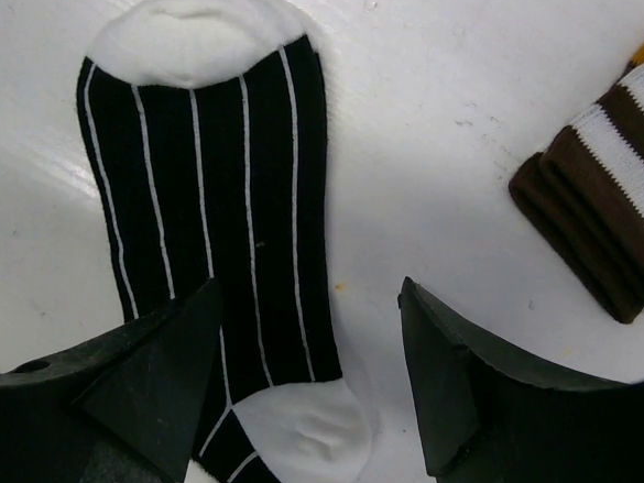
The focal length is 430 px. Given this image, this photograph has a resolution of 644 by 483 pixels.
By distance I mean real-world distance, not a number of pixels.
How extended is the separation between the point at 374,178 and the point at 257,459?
11.4cm

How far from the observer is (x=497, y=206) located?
15.4 centimetres

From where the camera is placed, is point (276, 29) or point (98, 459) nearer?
point (98, 459)

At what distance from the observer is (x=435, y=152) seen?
15.2 centimetres

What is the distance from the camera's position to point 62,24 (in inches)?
5.93

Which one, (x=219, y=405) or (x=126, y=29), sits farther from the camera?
(x=219, y=405)

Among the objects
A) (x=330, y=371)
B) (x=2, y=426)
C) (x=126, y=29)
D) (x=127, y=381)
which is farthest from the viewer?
(x=330, y=371)

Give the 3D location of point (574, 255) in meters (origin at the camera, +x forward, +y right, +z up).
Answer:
(0.151, 0.089, -0.005)

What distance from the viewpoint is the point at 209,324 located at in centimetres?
13.3

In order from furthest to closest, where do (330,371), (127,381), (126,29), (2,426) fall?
(330,371)
(126,29)
(127,381)
(2,426)

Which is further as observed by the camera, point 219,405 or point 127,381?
point 219,405

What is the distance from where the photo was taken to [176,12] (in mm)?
129

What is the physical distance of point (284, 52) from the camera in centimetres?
13.5

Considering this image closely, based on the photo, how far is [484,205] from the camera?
0.15 meters

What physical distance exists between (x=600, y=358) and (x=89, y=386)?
17.2 cm

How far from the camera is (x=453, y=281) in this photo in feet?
0.52

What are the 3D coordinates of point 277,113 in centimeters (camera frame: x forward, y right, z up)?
(14.2, -1.4, 4.2)

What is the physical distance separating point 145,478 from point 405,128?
126mm

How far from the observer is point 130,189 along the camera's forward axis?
0.492ft

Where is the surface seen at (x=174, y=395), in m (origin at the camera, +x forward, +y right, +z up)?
(0.103, -0.035, -0.037)

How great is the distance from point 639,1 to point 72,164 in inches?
8.03

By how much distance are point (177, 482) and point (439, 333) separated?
74 millimetres

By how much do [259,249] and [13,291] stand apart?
10.3 cm
